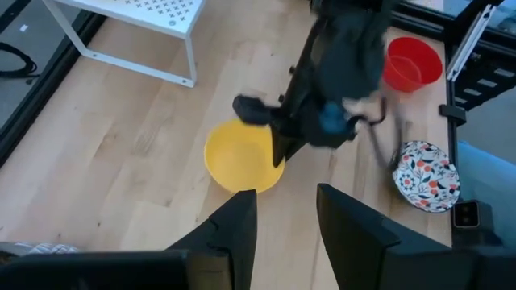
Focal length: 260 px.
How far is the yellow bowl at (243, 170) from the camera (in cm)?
40.9
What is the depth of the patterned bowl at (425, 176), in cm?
45.3
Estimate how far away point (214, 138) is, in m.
0.406
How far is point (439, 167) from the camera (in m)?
0.443
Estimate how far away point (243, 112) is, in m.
0.304
